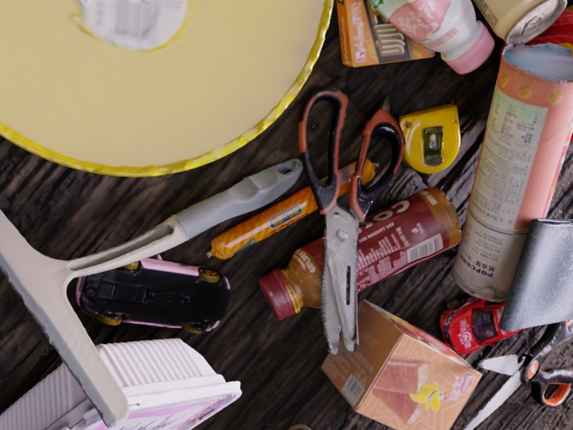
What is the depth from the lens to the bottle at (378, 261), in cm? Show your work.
Edge pixels: (265, 299), (456, 211)
True size across the view ≈ 18.0 cm
Size in pixels = √((456 - 265)² + (299 - 211)²) = 210 px
Focal length ≈ 740 px
Depth = focal length · true size / size in pixels = 740 · 18.0 / 210 = 63.4 cm
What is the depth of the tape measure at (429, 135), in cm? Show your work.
Edge pixels: (430, 108), (430, 174)
True size across the view ≈ 5.8 cm
Size in pixels = 174 - 108 = 66 px
Depth = focal length · true size / size in pixels = 740 · 5.8 / 66 = 65.0 cm
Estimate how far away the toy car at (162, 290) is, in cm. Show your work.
Edge pixels: (76, 285), (229, 299)
True size across the view ≈ 12.3 cm
Size in pixels = √((229 - 76)² + (299 - 285)²) = 154 px
Depth = focal length · true size / size in pixels = 740 · 12.3 / 154 = 59.1 cm
